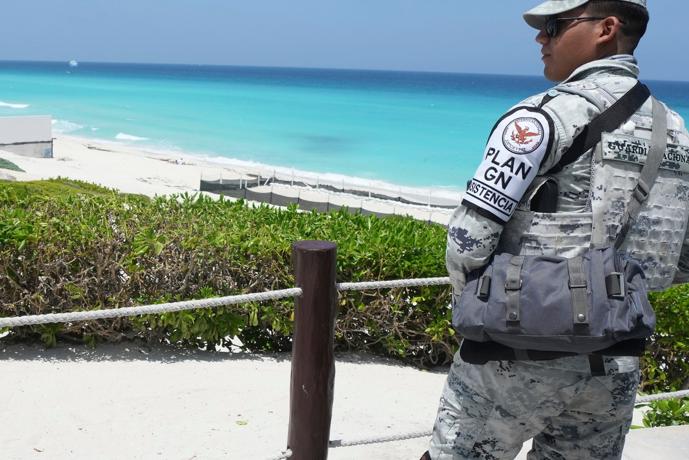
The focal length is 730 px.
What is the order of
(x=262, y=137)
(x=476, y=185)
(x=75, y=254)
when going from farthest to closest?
(x=262, y=137) > (x=75, y=254) > (x=476, y=185)

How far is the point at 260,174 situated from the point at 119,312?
3019 centimetres

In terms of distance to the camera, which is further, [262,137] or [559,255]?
[262,137]

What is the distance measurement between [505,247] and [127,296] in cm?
436

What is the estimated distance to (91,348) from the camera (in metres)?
5.81

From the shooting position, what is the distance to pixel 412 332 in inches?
250

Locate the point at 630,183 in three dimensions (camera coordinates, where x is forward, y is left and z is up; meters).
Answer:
(1.96, -0.69, 0.12)

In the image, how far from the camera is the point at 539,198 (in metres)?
1.97

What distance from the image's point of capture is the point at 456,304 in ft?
6.42

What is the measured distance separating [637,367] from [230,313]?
415cm

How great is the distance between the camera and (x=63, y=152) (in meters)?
34.6

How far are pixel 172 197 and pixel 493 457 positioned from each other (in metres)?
5.70

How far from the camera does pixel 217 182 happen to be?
23750 millimetres

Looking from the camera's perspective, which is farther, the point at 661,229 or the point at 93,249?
the point at 93,249

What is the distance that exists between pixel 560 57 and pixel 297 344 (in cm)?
117

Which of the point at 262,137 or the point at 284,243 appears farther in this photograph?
the point at 262,137

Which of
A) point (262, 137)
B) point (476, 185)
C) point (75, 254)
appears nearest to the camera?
point (476, 185)

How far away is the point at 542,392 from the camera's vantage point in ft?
6.57

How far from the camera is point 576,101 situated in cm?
192

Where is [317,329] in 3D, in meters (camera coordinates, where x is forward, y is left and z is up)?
(2.44, 0.10, -0.32)

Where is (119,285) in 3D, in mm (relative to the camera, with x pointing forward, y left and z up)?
(5720, 1818, -451)

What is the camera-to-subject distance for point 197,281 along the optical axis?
5906 mm

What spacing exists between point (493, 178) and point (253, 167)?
3475 centimetres
